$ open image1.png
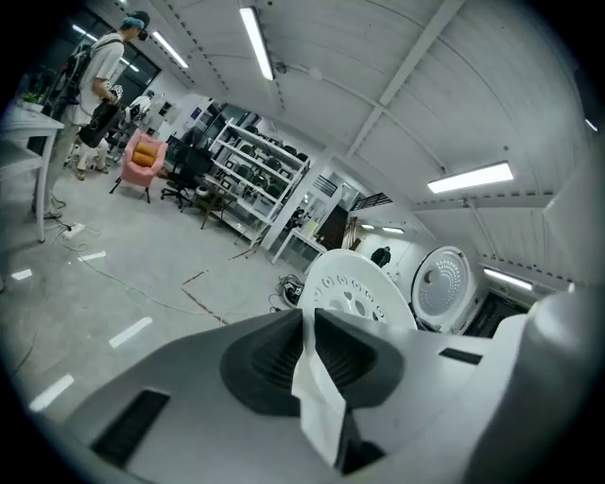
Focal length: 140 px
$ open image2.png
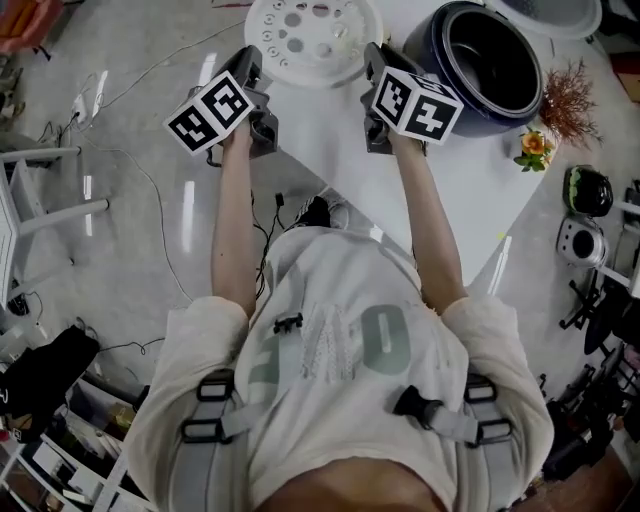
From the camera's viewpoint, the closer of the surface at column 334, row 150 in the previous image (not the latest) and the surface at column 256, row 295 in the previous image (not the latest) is the surface at column 256, row 295 in the previous image (not the latest).
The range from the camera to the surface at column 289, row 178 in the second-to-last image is 2.61m.
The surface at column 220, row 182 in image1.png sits 2.53m from the camera.
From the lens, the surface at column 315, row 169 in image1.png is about 2.88m away.
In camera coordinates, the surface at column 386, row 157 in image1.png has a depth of 2.27m.
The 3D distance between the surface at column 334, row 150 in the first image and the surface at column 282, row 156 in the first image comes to 1.15m.
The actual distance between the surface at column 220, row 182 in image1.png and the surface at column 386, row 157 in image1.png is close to 3.28m.
